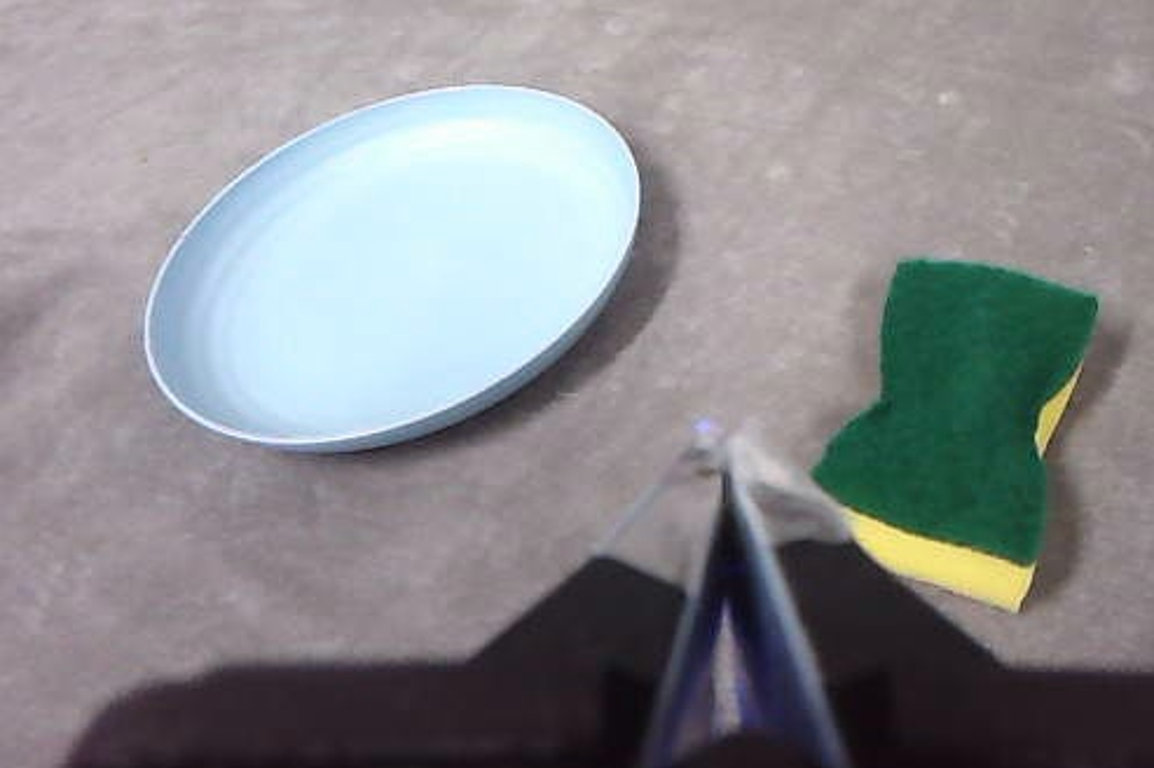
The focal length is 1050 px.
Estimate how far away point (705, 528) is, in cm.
10.3
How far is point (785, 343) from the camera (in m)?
0.391
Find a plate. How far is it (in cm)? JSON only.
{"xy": [420, 249], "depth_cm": 45.3}
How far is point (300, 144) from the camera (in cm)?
49.5
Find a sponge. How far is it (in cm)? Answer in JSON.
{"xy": [935, 471], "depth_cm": 30.4}
